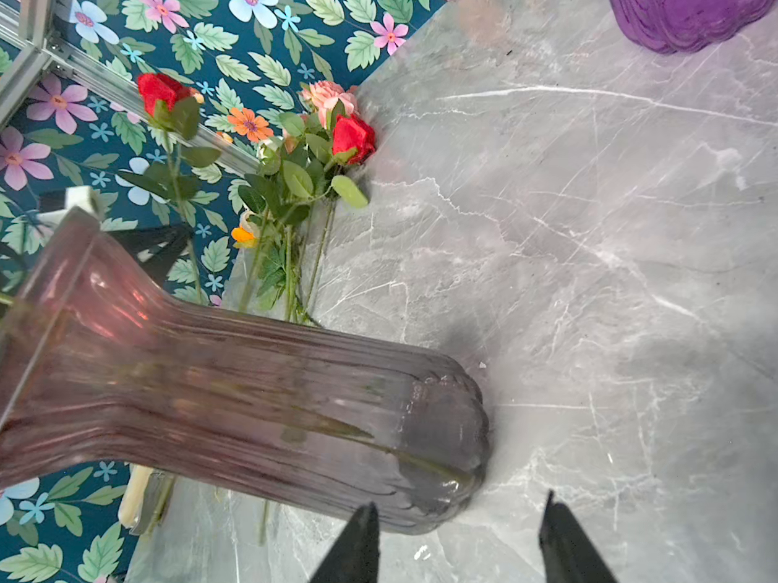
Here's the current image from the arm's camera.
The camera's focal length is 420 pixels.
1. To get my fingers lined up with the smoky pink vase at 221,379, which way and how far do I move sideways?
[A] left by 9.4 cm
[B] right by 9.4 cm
A
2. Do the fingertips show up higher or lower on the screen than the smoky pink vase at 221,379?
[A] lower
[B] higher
A
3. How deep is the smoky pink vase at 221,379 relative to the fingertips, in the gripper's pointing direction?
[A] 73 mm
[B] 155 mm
A
